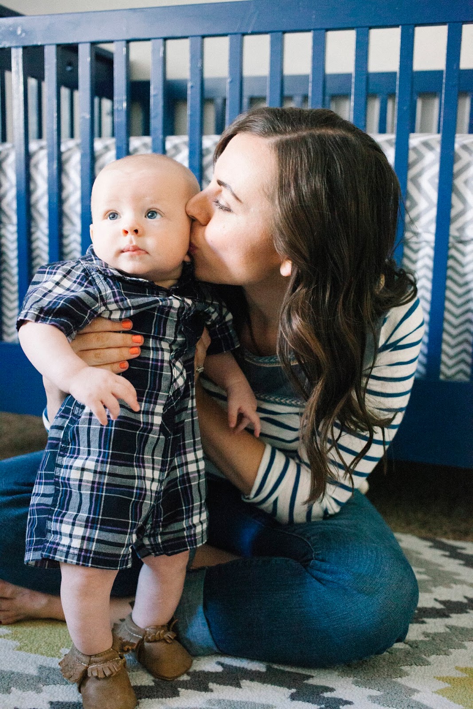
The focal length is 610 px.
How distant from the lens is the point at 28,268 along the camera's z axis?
1.39m

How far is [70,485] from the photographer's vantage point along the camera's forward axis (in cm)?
70

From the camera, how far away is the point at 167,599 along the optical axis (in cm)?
79

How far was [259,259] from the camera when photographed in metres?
0.84

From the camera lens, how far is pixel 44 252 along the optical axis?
1.48m

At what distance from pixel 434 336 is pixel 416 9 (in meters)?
0.59

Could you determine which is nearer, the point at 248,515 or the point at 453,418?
the point at 248,515

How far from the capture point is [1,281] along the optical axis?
1472 millimetres

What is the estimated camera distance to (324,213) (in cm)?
79

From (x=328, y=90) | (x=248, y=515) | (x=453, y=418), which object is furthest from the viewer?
(x=328, y=90)

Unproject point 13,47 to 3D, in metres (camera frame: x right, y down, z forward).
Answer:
(-0.48, -0.66, 1.32)

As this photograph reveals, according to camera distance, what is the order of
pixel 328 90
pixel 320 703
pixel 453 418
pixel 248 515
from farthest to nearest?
pixel 328 90
pixel 453 418
pixel 248 515
pixel 320 703

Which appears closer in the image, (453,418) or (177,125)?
(453,418)

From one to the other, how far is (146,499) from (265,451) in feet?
0.86

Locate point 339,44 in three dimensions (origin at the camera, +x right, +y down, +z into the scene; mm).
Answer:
(395, -1188, 2340)

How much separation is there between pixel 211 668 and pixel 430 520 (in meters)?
0.75

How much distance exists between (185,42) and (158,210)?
2.08m

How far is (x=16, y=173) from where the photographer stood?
135 centimetres

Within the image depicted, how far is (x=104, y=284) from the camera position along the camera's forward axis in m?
0.75

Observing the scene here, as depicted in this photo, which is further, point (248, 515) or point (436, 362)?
point (436, 362)

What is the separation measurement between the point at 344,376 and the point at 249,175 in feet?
0.99

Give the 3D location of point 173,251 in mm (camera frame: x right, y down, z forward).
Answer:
(-81, -132, 783)

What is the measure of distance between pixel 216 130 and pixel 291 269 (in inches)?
71.8
